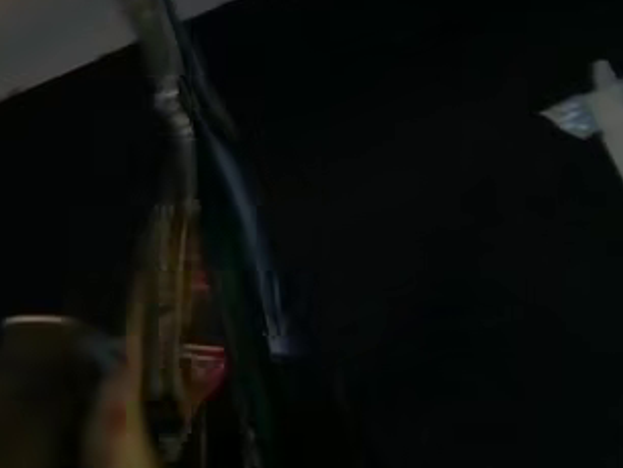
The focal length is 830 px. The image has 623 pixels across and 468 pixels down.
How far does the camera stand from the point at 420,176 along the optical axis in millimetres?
701

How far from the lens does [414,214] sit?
0.697 m

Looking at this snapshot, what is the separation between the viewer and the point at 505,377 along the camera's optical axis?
2.288 feet

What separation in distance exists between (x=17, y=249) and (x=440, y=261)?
34.8cm

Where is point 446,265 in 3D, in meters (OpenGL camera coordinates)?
(0.108, -0.026, -0.697)

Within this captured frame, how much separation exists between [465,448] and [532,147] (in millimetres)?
253

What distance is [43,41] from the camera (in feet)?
2.204

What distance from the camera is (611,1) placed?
0.735 meters

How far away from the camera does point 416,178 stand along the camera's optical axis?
70.0 centimetres

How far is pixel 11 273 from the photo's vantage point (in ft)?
2.139

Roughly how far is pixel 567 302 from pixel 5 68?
50.4 cm

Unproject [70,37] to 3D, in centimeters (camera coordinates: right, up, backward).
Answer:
(-20.4, 16.6, -67.5)

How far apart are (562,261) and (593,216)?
45 mm

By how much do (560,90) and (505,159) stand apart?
76 millimetres

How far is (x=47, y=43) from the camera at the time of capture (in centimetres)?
67.2

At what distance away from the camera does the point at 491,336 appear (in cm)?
69.8

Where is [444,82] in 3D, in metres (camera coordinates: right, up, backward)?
(0.109, 0.127, -0.711)
